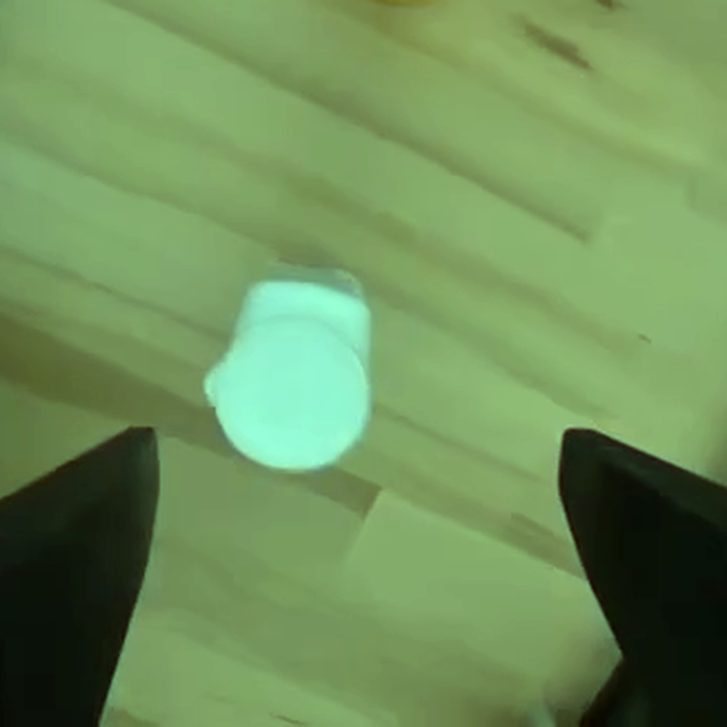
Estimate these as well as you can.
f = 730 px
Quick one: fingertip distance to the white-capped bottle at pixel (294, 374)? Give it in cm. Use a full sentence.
Measured from the fingertips, the white-capped bottle at pixel (294, 374) is 6.4 cm away.

